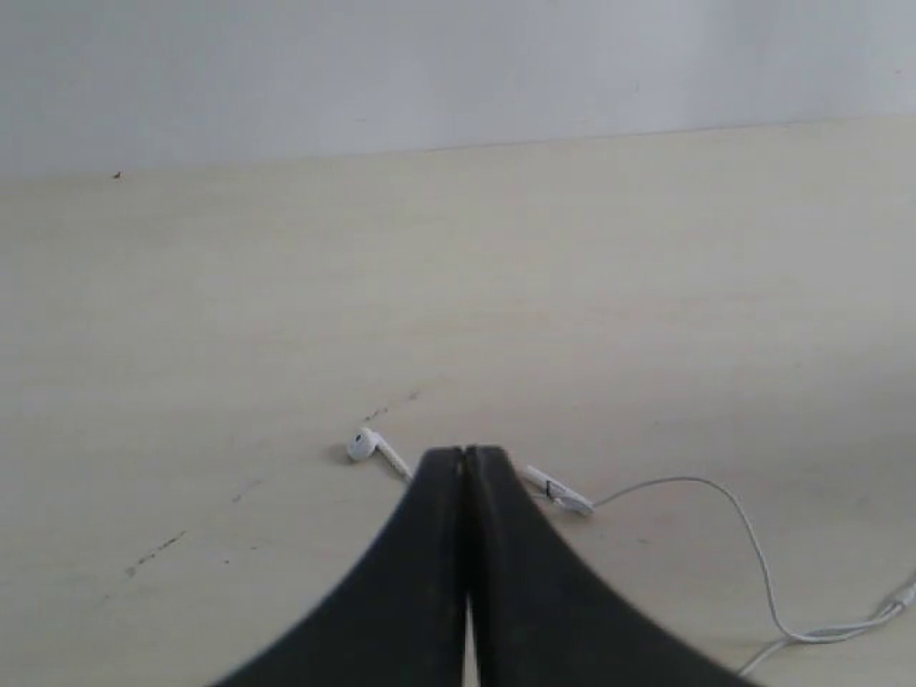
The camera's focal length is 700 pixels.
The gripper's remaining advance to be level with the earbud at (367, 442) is 8.4 inches.
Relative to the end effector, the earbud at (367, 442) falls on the left.
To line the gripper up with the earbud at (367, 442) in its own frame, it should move 1.8 inches left and 4.6 inches down.
